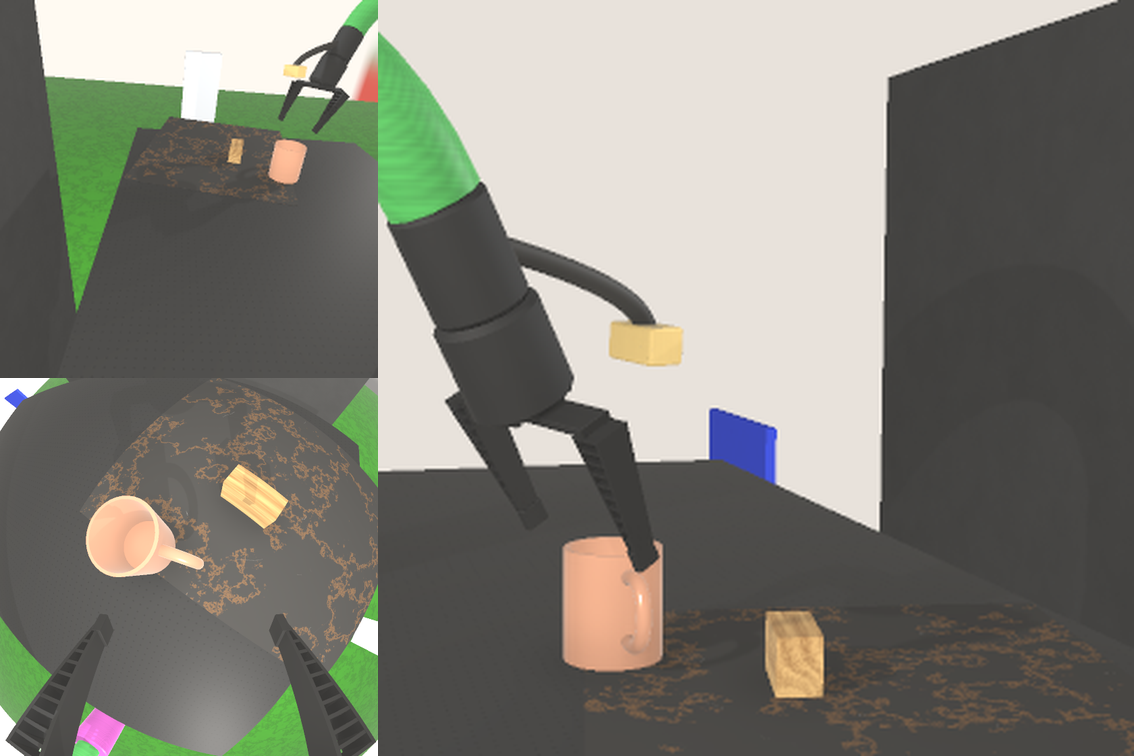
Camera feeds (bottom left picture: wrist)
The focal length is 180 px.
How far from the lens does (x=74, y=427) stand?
0.745 feet

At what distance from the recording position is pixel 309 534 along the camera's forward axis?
19.1cm

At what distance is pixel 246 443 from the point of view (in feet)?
0.651

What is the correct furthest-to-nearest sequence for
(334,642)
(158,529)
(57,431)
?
1. (57,431)
2. (334,642)
3. (158,529)

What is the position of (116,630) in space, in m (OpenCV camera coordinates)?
(-0.095, 0.083, 0.212)

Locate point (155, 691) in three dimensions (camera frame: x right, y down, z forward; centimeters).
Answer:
(-4.7, 17.4, 20.7)

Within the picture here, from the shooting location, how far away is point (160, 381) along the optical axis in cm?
21.3

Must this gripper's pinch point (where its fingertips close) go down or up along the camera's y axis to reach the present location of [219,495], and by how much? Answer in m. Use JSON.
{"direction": "up", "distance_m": 0.123}

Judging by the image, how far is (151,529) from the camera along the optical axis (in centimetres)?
20.4

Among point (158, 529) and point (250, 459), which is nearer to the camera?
point (158, 529)

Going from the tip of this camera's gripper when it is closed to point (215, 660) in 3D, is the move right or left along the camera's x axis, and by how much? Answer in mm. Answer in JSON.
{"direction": "right", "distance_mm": 31}

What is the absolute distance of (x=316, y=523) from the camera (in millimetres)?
190

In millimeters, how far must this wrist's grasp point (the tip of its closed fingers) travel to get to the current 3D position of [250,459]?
216

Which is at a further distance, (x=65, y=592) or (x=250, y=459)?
(x=65, y=592)

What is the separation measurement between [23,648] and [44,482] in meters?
2.054

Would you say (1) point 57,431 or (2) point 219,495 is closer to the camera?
(2) point 219,495

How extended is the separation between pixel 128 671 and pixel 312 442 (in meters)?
0.445

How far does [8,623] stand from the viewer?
237 millimetres

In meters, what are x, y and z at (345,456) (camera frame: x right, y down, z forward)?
(0.270, -0.192, 0.182)

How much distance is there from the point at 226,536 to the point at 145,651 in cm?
17.3

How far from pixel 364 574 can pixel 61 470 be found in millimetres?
525

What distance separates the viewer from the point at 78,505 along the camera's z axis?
0.219 metres

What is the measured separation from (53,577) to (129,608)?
142 millimetres

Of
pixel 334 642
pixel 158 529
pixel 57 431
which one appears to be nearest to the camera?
pixel 158 529

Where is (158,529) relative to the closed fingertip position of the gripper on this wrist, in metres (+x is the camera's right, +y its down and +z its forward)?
(-0.024, -0.065, 0.023)

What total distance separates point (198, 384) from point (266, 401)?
0.421 ft

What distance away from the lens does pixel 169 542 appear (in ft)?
0.563
